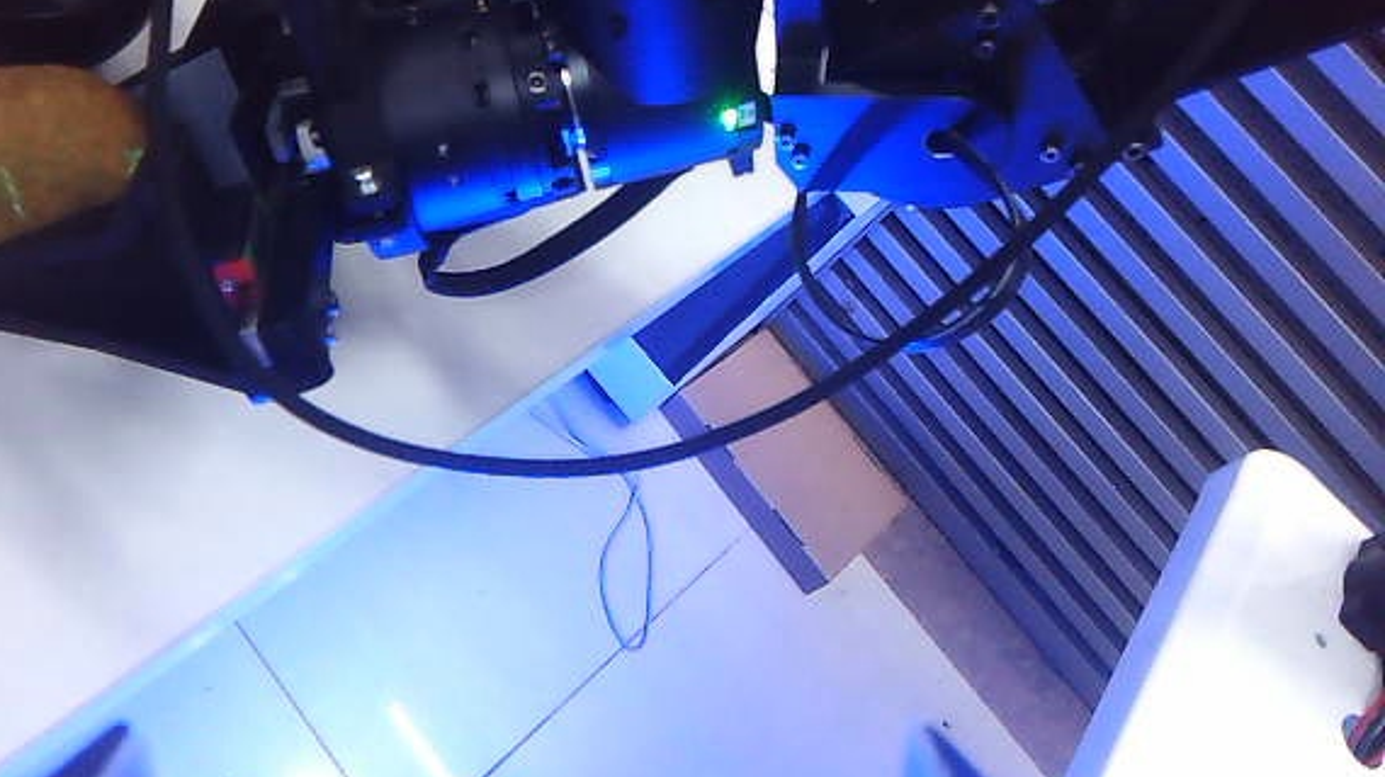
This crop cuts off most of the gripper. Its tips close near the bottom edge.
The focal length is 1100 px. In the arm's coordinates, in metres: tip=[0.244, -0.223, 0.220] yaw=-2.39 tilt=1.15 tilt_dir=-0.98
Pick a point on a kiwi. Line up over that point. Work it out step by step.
Kiwi: pixel (1, 163)
Going straight down, the gripper lands: below the image
Offset right in the image ≈ -0.095 m
Offset up in the image ≈ 0.145 m
Image right, in the arm's axes = (cos(yaw), sin(yaw)) = (cos(-2.39), sin(-2.39)) = (-0.731, -0.683)
Image up, in the arm's axes = (-sin(yaw), cos(yaw)) = (0.683, -0.731)
Move = offset right · image right + offset up · image up = -0.095 · (-0.731, -0.683) + 0.145 · (0.683, -0.731) = (0.168, -0.041) m
Target = tip + move = (0.244, -0.223) + (0.168, -0.041) = (0.412, -0.264) m
Length of the move = √(0.168² + (-0.041)²) = 0.173 m
Lined up before the move (within 0.02 m)? 0.173 ≥ 0.02, so no
